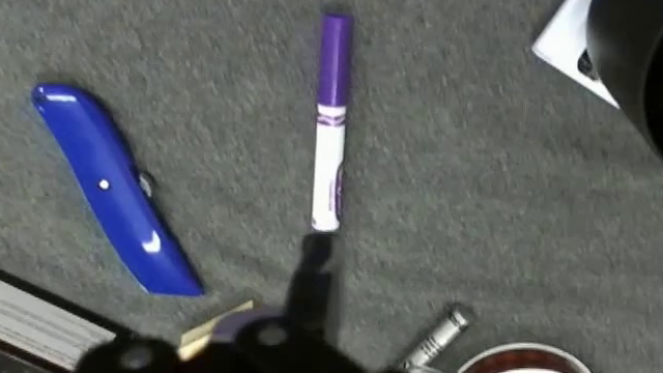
* **depth reading for the spot at pixel (445, 333):** 44.7 centimeters
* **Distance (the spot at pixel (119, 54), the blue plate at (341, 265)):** not in this picture
